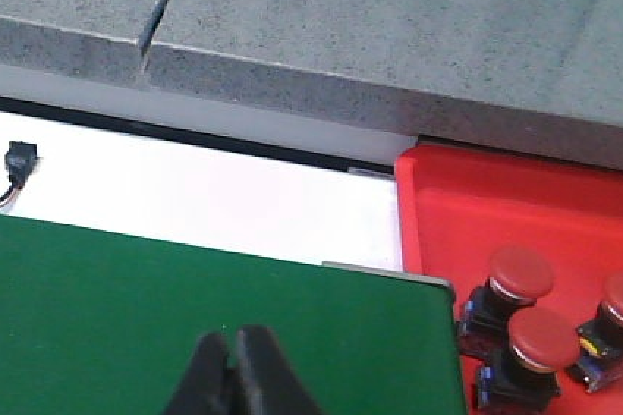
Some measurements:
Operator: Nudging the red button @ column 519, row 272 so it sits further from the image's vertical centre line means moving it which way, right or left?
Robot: right
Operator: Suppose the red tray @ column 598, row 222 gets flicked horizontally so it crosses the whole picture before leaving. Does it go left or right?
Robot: left
